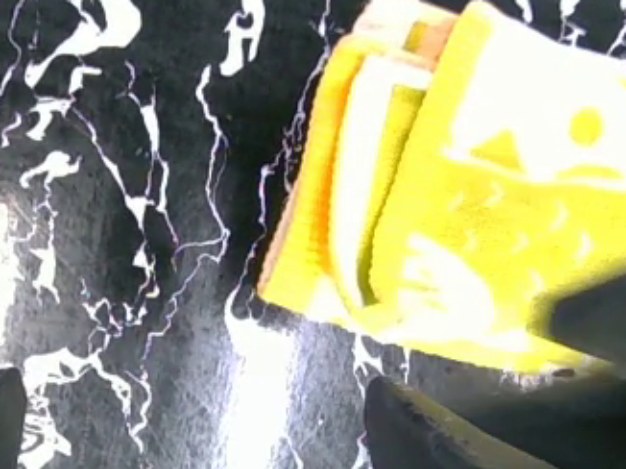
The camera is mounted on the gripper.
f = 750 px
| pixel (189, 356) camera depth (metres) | 0.292 |
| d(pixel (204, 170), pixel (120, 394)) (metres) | 0.094 |
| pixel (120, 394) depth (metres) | 0.286 |
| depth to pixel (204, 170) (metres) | 0.289 |
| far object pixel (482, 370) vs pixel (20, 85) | pixel (482, 370) |
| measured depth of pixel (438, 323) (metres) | 0.284 |
